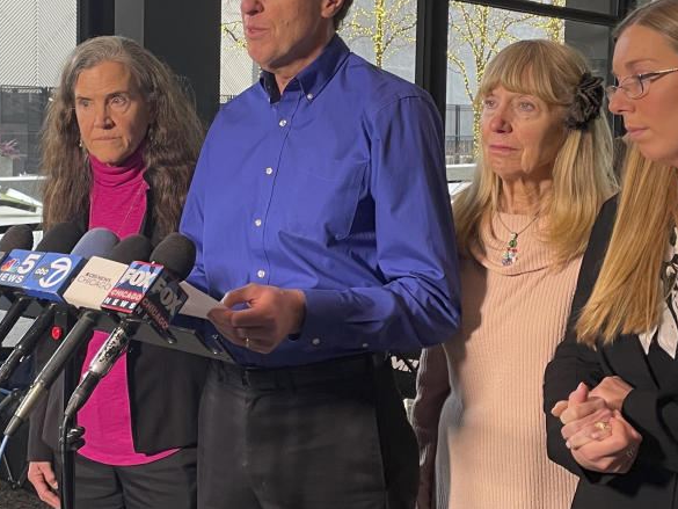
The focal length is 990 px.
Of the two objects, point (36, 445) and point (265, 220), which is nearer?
point (265, 220)

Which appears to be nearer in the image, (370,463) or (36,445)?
(370,463)

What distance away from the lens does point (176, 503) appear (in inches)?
73.8

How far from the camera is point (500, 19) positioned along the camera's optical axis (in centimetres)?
611

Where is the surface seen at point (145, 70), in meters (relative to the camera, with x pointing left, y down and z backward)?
(0.41, -0.39, -2.10)

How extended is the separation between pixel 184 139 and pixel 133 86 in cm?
15

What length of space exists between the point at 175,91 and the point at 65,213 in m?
0.35

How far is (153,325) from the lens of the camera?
1.16m

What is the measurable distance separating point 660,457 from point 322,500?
1.94 ft

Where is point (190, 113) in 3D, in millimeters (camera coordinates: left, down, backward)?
(326, -311, -2187)

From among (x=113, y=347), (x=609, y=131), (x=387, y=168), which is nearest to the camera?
(x=113, y=347)

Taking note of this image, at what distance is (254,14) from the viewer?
5.47 feet

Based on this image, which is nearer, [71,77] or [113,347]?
[113,347]

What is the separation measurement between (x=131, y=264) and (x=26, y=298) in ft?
0.72

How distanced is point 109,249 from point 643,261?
769 mm

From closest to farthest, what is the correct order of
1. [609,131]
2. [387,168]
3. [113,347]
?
[113,347] → [387,168] → [609,131]

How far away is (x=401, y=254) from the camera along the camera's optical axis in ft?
5.18

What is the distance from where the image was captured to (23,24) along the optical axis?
4068 mm

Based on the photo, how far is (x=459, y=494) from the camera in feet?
5.60

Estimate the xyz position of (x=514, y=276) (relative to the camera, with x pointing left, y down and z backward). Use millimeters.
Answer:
(-299, 38, -1689)

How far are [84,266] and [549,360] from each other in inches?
30.9

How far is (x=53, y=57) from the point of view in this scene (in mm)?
4182

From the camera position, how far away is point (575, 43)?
6.92 m
